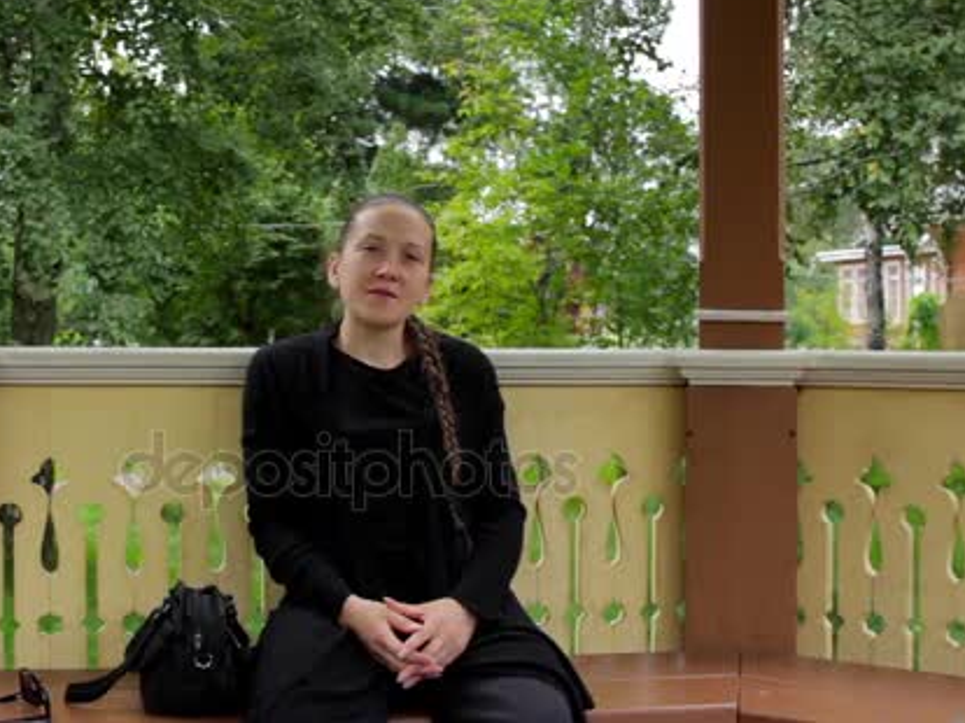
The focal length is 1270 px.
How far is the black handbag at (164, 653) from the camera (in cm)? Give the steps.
Endpoints: (66, 687), (249, 687)
Actual size ≈ 35.7 cm
Size in pixels = 249 − 66 = 183 px
Depth = focal length × actual size / size in pixels = 1270 × 35.7 / 183 = 247.8 cm
